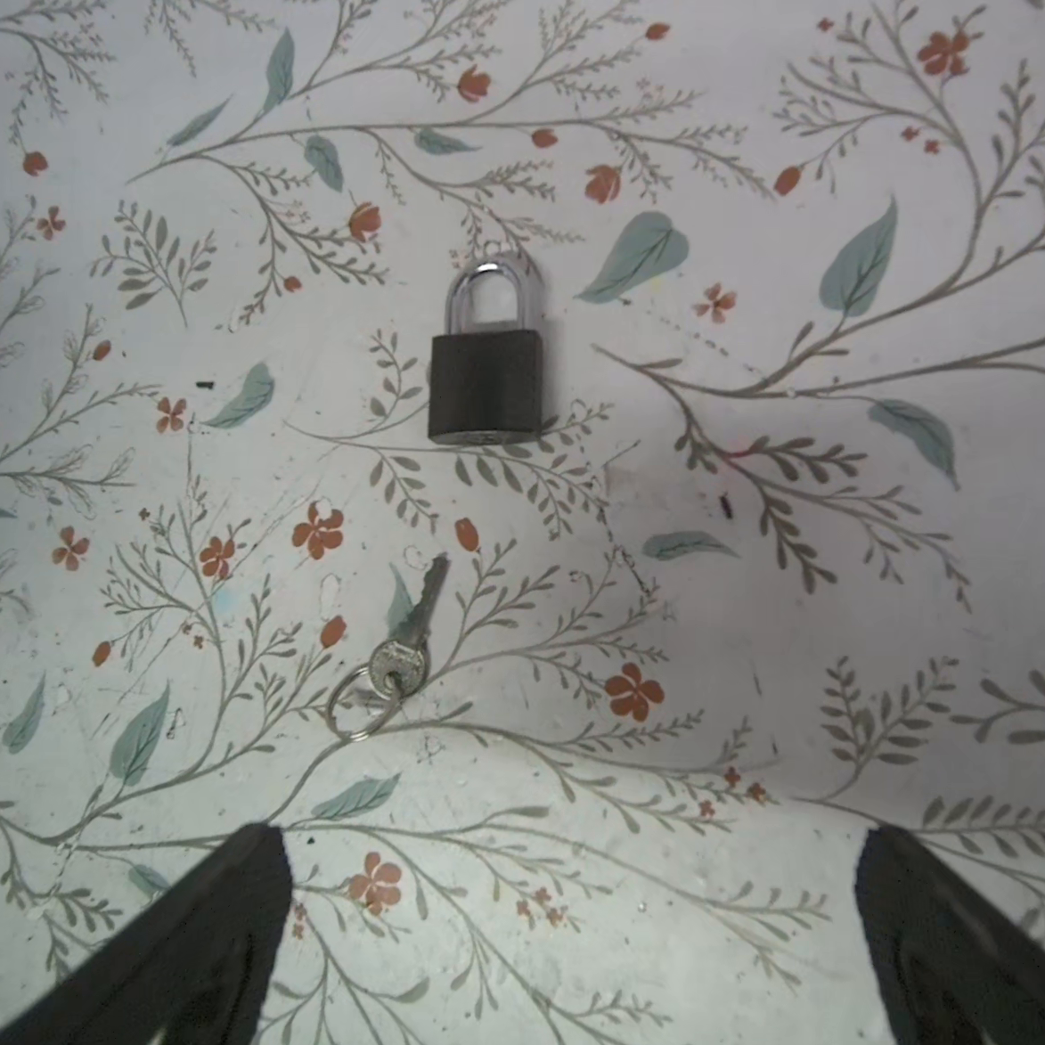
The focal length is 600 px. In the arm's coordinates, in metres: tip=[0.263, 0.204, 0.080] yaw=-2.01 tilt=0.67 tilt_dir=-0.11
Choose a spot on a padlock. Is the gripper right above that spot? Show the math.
Padlock: at (483, 410)
Spot straight below the gripper: (630, 767)
Gap right in the picture ~ -0.037 m
Gap up in the picture ~ 0.090 m
Picture right, in the arm's axes = (cos(yaw), sin(yaw)) = (cos(-2.01), sin(-2.01)) = (-0.425, -0.905)
Picture up, in the arm's axes = (-sin(yaw), cos(yaw)) = (0.905, -0.425)
Move = gap right * picture right + gap up * picture up = -0.037 * (-0.425, -0.905) + 0.090 * (0.905, -0.425) = (0.097, -0.005) m
Goal = tip + move = (0.263, 0.204) + (0.097, -0.005) = (0.360, 0.199) m
Length of the move = sqrt(0.097**2 + (-0.005)**2) = 0.097 m
Lined up (within 0.02 m)? 0.097 >= 0.02, so no
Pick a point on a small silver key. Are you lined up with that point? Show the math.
Small silver key: at (399, 662)
Spot straight below the gripper: (630, 767)
Gap right in the picture ~ -0.063 m
Gap up in the picture ~ 0.026 m
Picture right, in the arm's axes = (cos(yaw), sin(yaw)) = (cos(-2.01), sin(-2.01)) = (-0.425, -0.905)
Picture up, in the arm's axes = (-sin(yaw), cos(yaw)) = (0.905, -0.425)
Move = gap right * picture right + gap up * picture up = -0.063 * (-0.425, -0.905) + 0.026 * (0.905, -0.425) = (0.050, 0.046) m
Goal = tip + move = (0.263, 0.204) + (0.050, 0.046) = (0.313, 0.250) m
Length of the move = sqrt(0.050**2 + 0.046**2) = 0.068 m
Lined up (within 0.02 m)? 0.068 >= 0.02, so no
